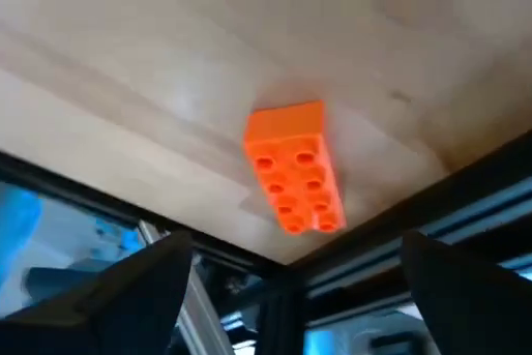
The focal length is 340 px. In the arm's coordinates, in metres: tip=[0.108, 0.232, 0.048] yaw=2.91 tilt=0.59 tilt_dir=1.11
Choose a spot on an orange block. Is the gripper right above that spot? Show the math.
Orange block: at (295, 166)
Going straight down, the gripper lands at: (311, 156)
Error right in the image: about -0.005 m
Error up in the image: about -0.007 m
Image right, in the arm's axes = (cos(yaw), sin(yaw)) = (cos(2.91), sin(2.91)) = (-0.973, 0.230)
Image up, in the arm's axes = (-sin(yaw), cos(yaw)) = (-0.230, -0.973)
Move = error right * image right + error up * image up = -0.005 * (-0.973, 0.230) + (-0.007) * (-0.230, -0.973) = (0.006, 0.006) m
Target = tip + move = (0.108, 0.232) + (0.006, 0.006) = (0.114, 0.238) m
Length of the move = sqrt(0.006^2 + 0.006^2) = 0.008 m
Lined up (within 0.02 m)? 0.008 < 0.02, so yes
